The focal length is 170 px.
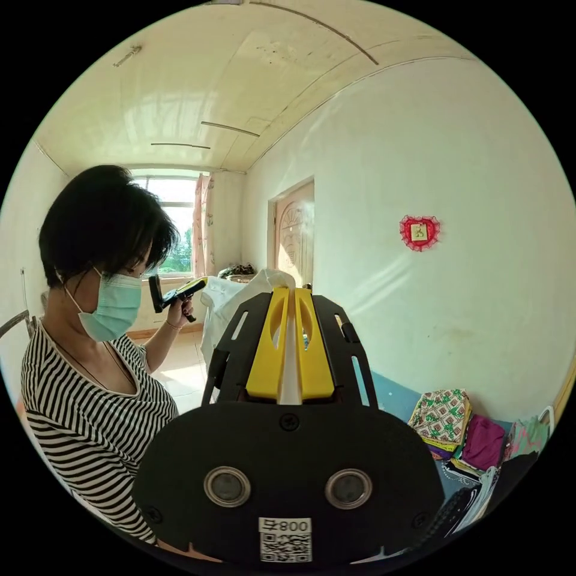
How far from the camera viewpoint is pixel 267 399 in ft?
0.187

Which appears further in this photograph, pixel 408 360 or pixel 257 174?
pixel 257 174

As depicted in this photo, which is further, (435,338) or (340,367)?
(435,338)

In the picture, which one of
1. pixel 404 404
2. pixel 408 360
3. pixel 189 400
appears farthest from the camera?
pixel 189 400

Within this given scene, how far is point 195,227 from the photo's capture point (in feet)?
8.780

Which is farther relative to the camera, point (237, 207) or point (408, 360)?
point (237, 207)

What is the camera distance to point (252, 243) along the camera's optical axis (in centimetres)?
289.9

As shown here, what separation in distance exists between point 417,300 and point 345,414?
1226 millimetres

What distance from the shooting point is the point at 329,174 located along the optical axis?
1.386m

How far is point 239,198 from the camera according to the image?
3.081 m

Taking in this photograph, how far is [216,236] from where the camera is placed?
9.742 ft

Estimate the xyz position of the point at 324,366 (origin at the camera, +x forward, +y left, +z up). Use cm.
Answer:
(6.7, -1.5, -3.2)

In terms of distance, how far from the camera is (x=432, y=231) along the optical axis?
0.788m

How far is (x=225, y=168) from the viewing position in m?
2.713

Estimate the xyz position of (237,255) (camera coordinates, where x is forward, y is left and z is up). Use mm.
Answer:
(3282, 1068, 730)

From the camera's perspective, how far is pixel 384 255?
43.37 inches

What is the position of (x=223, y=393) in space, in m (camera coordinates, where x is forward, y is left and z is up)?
(0.055, 0.026, -0.040)

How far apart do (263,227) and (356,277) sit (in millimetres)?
1775

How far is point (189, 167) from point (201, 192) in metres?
0.646

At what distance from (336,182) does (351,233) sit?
538mm

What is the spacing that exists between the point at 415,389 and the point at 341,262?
48.45 inches

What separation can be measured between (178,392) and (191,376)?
312mm

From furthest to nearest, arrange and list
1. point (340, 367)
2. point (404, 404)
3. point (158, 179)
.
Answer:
point (158, 179) → point (404, 404) → point (340, 367)
